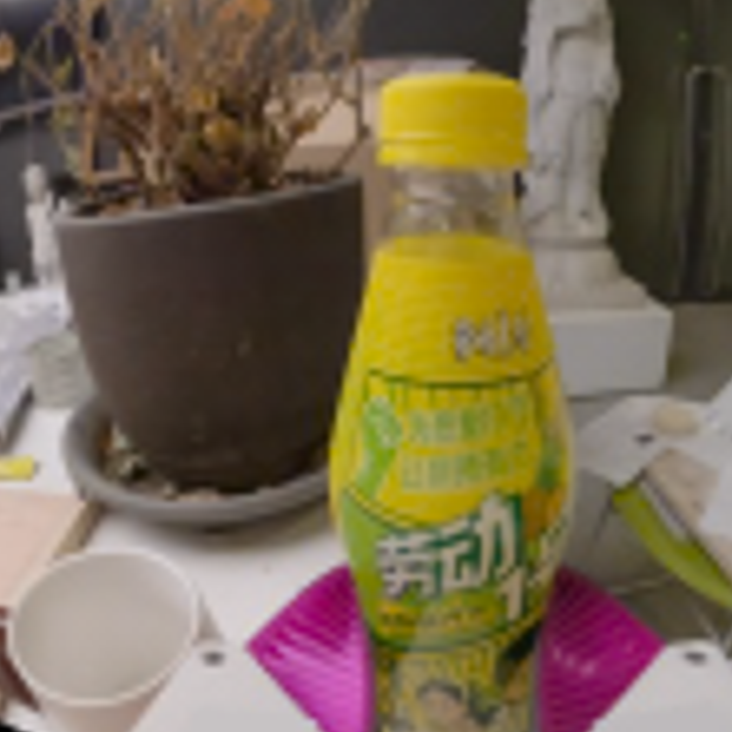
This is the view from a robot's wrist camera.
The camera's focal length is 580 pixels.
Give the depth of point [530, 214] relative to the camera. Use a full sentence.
The z-distance from the camera to point [530, 214] is 2083 millimetres.

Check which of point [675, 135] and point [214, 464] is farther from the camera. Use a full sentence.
From the camera's viewpoint, the farther of point [675, 135] and point [214, 464] is point [675, 135].

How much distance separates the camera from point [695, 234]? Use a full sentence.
The distance from the camera to point [695, 234] is 2743 millimetres.

